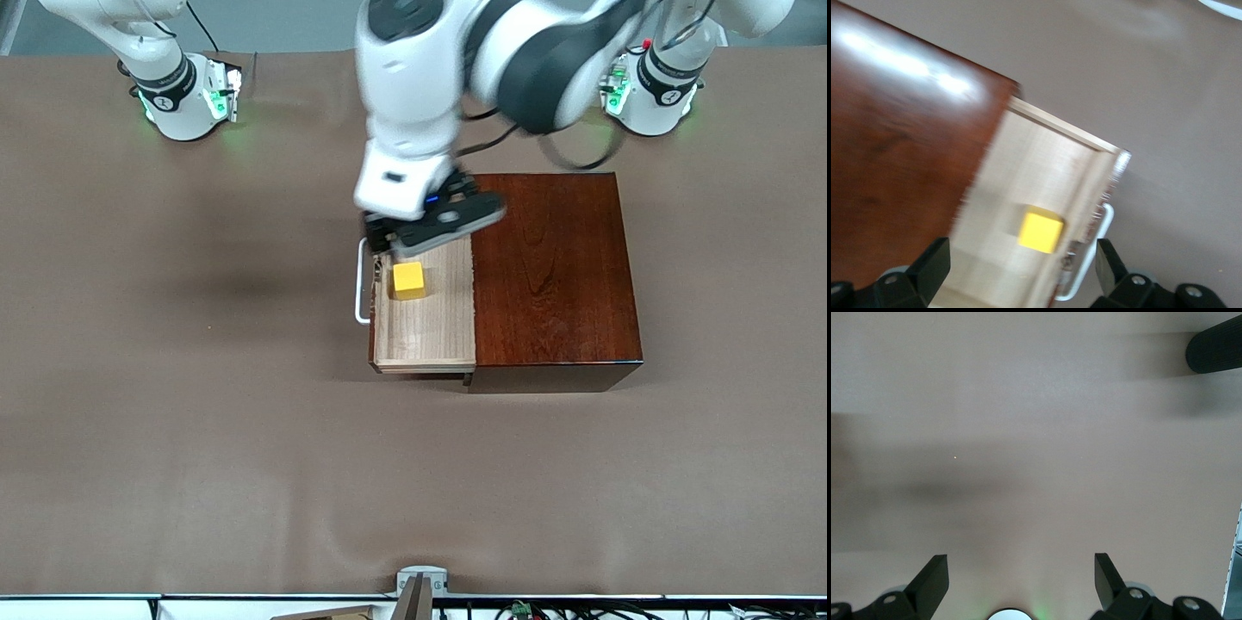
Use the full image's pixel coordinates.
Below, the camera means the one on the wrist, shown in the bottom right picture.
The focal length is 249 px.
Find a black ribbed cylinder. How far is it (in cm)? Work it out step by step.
Pixel: (1216, 351)
Endpoints: (1212, 327), (1219, 370)
Apparent size = √((1219 − 1212)² + (370 − 327)²) = 44 px
Actual size ≈ 9.3 cm
Distance from the camera = focal length × actual size ÷ apparent size = 249 × 9.3 ÷ 44 = 52.6 cm
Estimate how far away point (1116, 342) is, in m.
0.568
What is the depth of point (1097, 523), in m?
0.671
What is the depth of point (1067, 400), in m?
0.592
